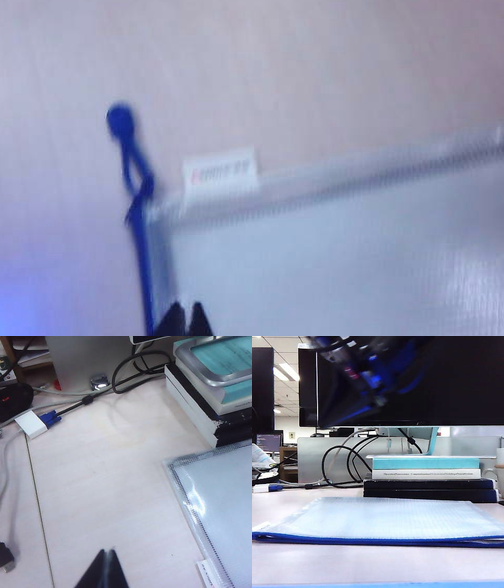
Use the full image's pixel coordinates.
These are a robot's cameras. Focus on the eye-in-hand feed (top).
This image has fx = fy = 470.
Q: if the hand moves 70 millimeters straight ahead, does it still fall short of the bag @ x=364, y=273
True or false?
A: true
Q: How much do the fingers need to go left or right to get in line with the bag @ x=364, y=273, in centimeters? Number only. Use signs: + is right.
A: +7.3
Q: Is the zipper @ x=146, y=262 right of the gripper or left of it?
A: left
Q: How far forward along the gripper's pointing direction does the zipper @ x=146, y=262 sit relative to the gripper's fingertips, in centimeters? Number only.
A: 11.9
